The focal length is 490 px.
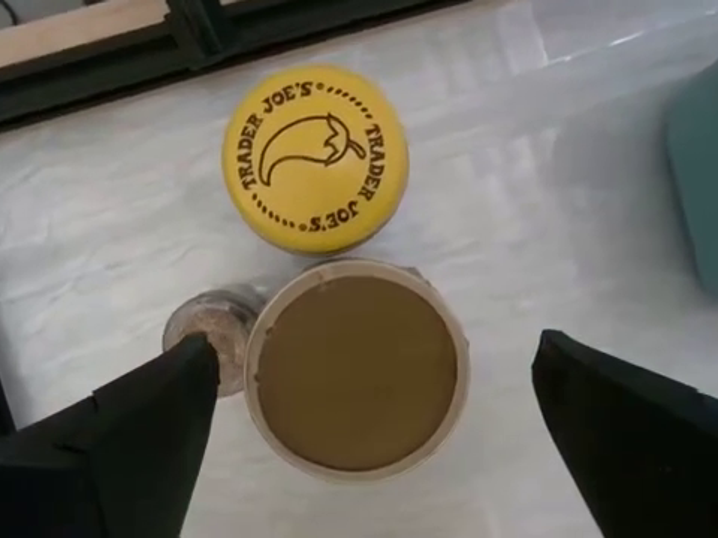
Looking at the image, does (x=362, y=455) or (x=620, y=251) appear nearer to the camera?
(x=362, y=455)

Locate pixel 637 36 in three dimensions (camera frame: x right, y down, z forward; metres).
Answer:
(0.135, -0.113, 0.242)

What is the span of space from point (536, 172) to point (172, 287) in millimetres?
184

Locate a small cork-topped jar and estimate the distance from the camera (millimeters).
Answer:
[207,320], 175 millimeters

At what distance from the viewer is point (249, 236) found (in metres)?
0.229

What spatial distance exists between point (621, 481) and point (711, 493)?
1.7 cm

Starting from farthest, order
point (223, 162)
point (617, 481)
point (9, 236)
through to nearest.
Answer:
point (9, 236)
point (223, 162)
point (617, 481)

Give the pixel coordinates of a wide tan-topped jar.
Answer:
(355,366)

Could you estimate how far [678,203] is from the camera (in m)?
0.247

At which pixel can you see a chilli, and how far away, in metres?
(314,157), 0.123 metres

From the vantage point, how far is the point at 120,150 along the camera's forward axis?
0.223 m

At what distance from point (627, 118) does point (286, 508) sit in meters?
0.255

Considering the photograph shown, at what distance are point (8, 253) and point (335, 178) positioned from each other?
0.623 feet

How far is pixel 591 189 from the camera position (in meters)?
0.243

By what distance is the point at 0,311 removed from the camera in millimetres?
222

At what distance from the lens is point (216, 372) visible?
10.1cm

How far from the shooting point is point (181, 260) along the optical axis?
0.747 ft

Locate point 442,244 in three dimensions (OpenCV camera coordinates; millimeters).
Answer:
(40, -12, 238)

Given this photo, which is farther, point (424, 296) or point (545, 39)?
point (545, 39)

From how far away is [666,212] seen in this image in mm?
246
